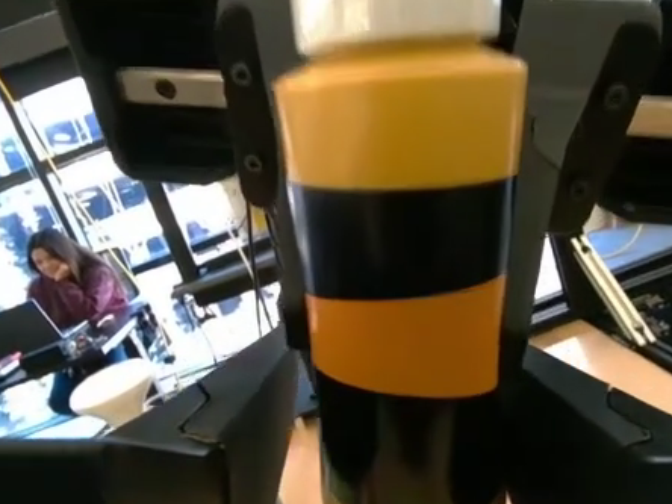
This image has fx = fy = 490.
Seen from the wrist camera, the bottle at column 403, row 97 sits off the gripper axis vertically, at 5.4 cm up.
